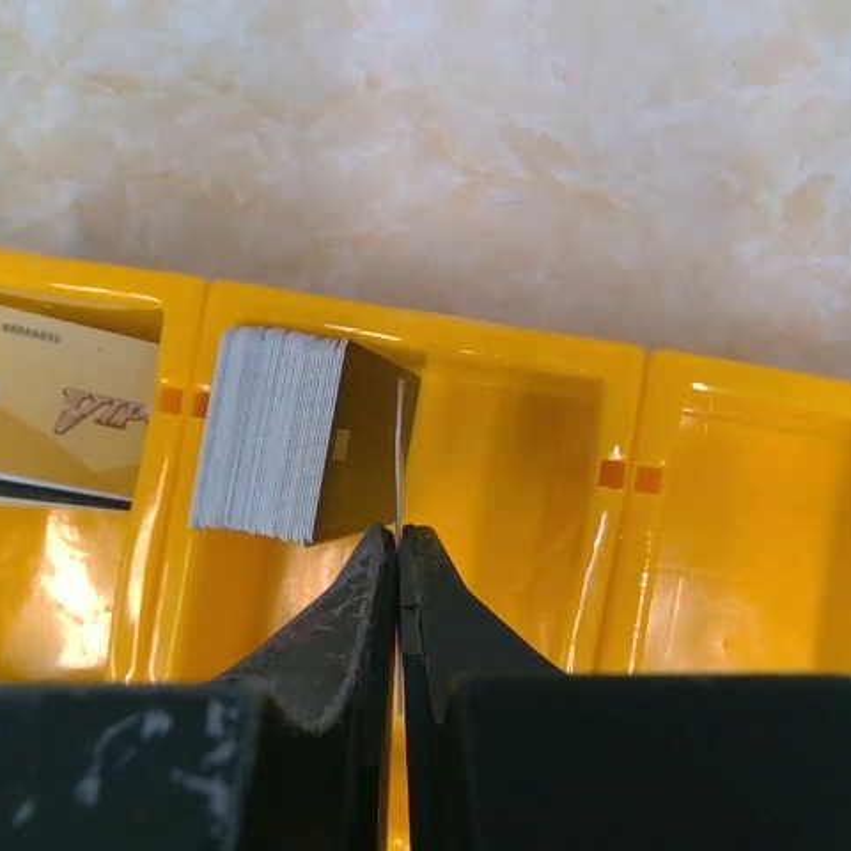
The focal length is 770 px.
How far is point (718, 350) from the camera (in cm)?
27.8
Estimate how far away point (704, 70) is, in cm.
27.8
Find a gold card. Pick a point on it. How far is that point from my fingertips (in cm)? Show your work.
Where the fingertips would meet: at (403, 536), depth ≈ 14.9 cm
Gold card: at (45, 412), depth ≈ 25.5 cm
Forward = object depth - fingertip depth = 25.5 - 14.9 = 10.6 cm
Right of the fingertips ≈ -12.3 cm
Down from the fingertips ≈ -2.7 cm
Distance = √(forward² + right² + down²) = √(10.6² + (-12.3)² + (-2.7)²) = 16.5 cm
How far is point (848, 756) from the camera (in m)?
0.032
